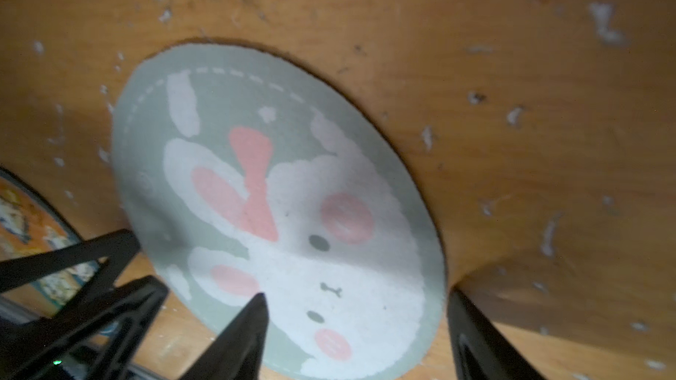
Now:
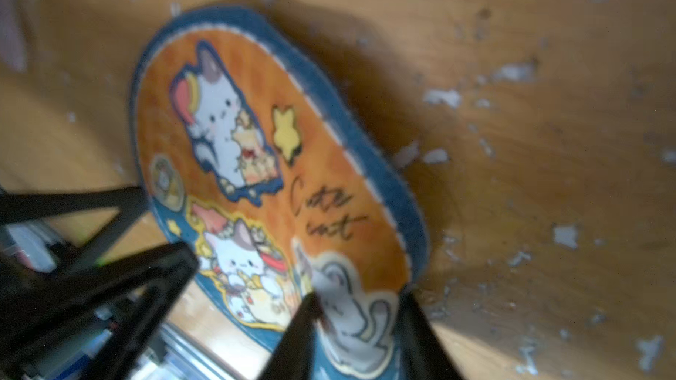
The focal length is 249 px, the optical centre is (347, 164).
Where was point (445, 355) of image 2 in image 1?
on the gripper
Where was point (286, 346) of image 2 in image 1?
on the gripper
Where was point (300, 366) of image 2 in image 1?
on the gripper
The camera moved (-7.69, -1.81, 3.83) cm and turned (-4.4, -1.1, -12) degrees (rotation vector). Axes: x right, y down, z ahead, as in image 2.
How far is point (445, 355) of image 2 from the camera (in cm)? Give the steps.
In image 1: it moves with the camera, so can't triangulate
Depth ≈ 6.6 cm
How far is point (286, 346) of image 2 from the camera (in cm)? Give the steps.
In image 1: it moves with the camera, so can't triangulate
Depth ≈ 7.0 cm
